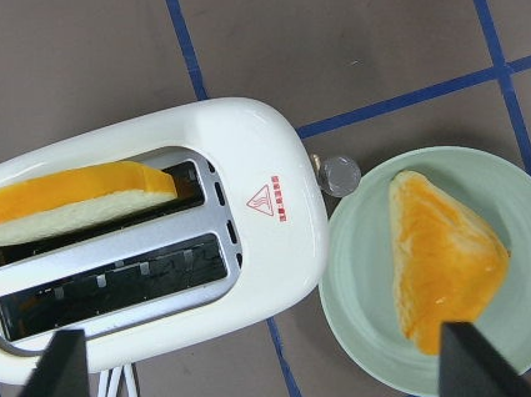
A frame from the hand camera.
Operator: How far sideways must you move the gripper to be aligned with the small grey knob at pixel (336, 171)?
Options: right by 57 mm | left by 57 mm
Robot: right by 57 mm
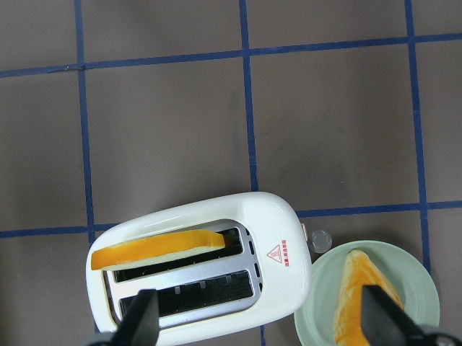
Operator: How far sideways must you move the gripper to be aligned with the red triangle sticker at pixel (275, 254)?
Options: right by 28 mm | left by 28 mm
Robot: right by 28 mm
